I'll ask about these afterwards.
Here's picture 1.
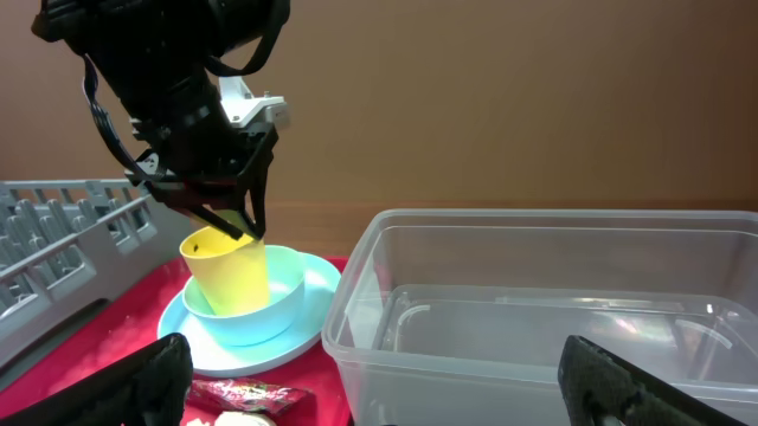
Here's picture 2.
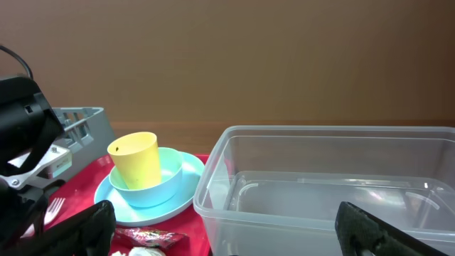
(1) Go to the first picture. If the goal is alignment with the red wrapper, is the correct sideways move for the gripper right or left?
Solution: left
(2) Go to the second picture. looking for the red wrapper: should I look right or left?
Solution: left
